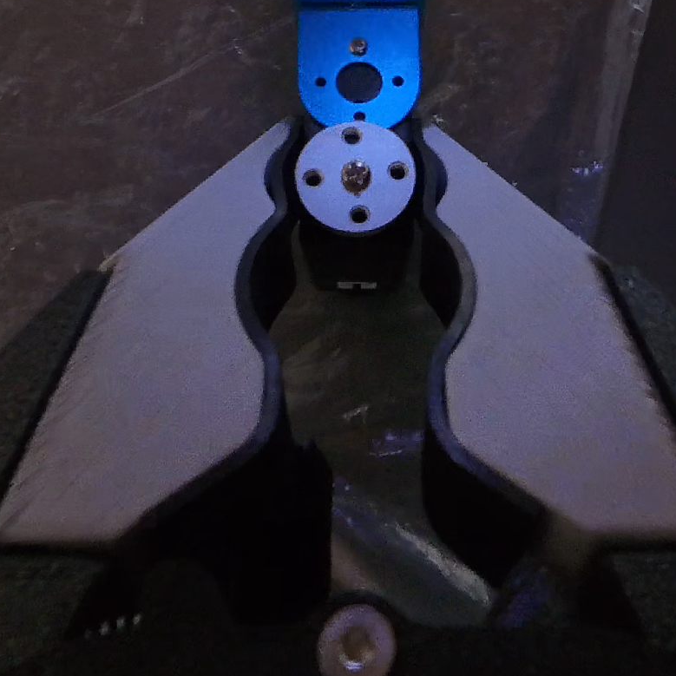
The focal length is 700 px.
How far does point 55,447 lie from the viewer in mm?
76

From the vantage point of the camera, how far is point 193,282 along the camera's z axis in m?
0.092

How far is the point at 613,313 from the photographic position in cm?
8.7

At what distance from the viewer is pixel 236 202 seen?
10.6 centimetres

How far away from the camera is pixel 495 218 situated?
4.00 inches

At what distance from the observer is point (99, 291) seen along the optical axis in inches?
3.62

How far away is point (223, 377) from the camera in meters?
0.081

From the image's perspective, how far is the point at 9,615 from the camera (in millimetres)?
64

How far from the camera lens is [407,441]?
0.518ft
